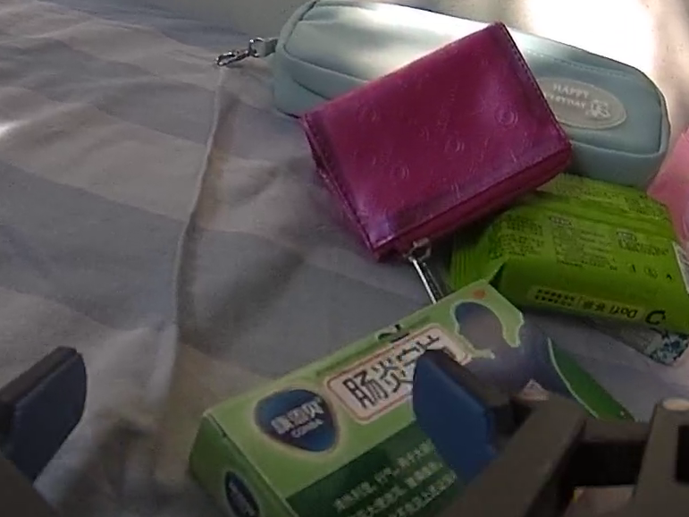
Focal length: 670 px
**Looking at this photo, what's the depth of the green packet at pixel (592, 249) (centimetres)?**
25.2 cm.

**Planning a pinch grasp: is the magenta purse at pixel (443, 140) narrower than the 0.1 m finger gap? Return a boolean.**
True

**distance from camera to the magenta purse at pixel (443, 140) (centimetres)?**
26.2 cm.

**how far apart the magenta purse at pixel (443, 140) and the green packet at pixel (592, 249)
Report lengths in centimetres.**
7.9 cm.

